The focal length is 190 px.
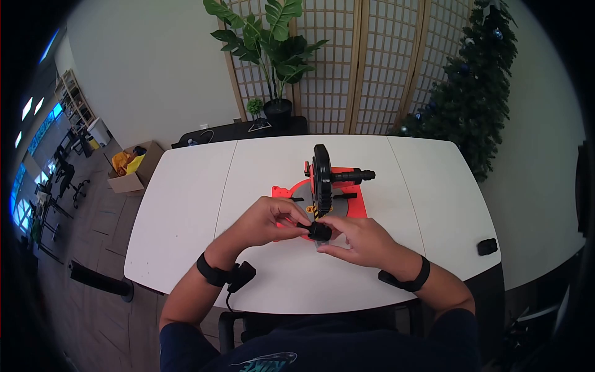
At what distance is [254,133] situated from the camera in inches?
48.84

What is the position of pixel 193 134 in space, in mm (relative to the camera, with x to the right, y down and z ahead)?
(-832, -416, 1248)

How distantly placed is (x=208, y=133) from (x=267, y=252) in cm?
114.2

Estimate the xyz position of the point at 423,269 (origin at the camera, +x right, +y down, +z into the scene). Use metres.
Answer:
(0.213, 0.141, 0.262)

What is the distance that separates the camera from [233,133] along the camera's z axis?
126.8 cm

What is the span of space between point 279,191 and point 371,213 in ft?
0.858

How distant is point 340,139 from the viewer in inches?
27.91

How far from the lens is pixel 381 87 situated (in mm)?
1080

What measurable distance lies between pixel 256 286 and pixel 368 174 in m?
0.351

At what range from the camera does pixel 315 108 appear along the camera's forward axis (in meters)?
1.247

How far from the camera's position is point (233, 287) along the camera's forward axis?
31.0 centimetres

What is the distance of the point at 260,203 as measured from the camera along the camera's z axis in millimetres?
293

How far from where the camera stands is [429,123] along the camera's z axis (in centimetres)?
86.8

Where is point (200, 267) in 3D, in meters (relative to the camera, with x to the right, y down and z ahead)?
(-0.170, 0.132, 0.268)

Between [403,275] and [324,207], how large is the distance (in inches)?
7.58

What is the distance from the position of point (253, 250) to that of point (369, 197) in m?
0.350

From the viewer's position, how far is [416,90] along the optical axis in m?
1.071

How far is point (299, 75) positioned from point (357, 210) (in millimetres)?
944

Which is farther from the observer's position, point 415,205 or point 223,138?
point 223,138
